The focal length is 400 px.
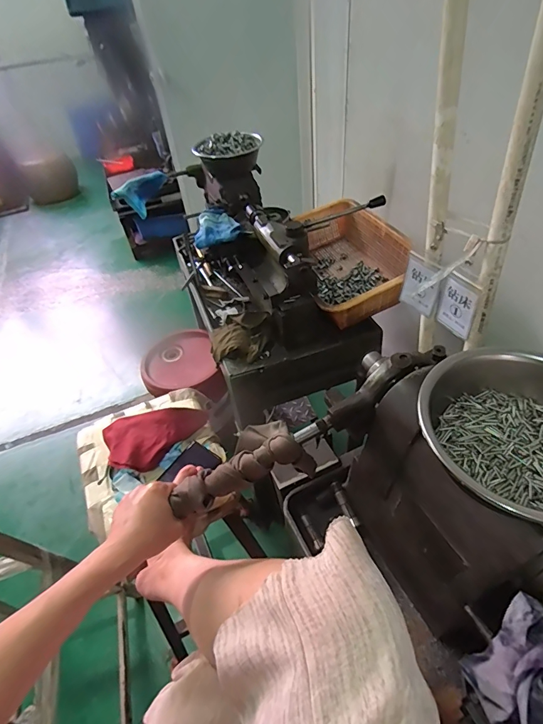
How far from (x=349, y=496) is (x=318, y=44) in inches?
51.84

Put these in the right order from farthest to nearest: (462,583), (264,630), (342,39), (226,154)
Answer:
(342,39) → (226,154) → (462,583) → (264,630)

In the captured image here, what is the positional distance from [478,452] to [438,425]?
4.6 cm

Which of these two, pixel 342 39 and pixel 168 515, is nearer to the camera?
pixel 168 515

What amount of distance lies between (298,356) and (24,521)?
1.304m

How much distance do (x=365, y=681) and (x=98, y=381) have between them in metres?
1.905

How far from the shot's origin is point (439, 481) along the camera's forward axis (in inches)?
16.94

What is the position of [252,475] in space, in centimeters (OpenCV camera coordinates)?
(-2.3, 13.4, 47.5)

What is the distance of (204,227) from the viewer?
93.1 centimetres

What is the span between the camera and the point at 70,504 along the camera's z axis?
1.486 m

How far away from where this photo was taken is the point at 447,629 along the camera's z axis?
1.693 feet

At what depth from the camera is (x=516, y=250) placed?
30.65 inches

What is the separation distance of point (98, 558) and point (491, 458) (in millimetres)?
388

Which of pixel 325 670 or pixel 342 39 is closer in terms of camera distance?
pixel 325 670

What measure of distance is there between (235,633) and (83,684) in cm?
106.1

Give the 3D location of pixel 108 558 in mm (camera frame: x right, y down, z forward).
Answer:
(-158, 191, 389)

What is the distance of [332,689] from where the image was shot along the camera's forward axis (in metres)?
0.278

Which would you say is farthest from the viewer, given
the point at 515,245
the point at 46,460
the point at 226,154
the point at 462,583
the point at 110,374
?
the point at 110,374

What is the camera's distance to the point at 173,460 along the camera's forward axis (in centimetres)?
74.0

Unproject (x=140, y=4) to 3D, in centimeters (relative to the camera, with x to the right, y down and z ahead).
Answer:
(-57.7, -157.6, 177.0)

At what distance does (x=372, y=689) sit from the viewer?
0.275 m

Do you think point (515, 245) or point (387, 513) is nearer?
point (387, 513)

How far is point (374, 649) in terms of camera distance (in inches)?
11.42
